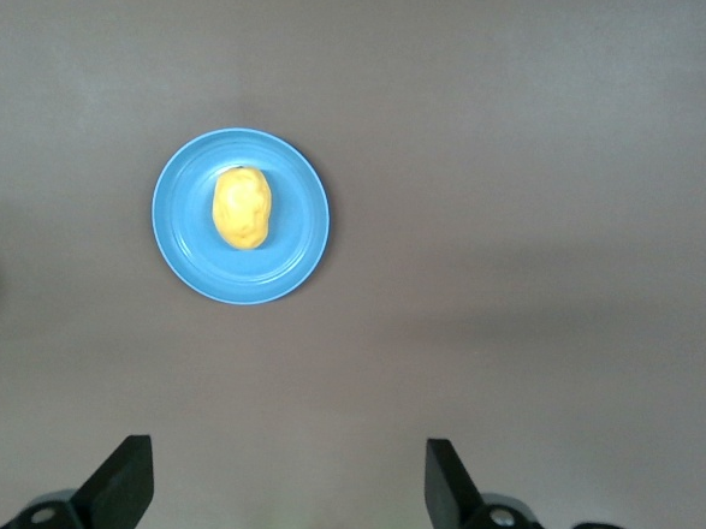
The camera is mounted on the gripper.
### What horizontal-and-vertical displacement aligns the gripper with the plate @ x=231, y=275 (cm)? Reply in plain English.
9.6 centimeters to the left and 1.7 centimeters up, then it's aligned.

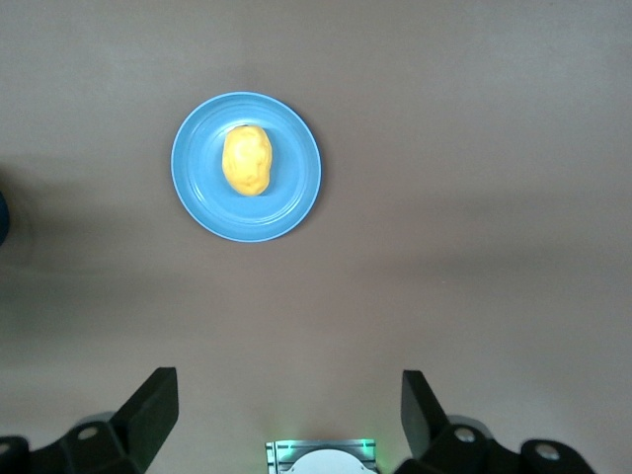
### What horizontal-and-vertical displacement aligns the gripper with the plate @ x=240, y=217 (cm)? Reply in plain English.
9.6 centimeters to the left and 4.5 centimeters up, then it's aligned.

